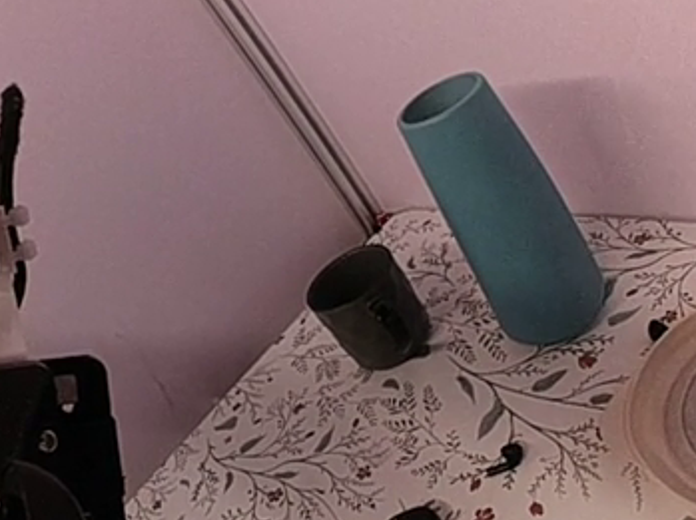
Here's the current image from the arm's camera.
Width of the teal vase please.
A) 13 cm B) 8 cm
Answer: B) 8 cm
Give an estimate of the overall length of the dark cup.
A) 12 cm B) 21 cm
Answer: A) 12 cm
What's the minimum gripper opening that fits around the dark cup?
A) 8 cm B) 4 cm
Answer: A) 8 cm
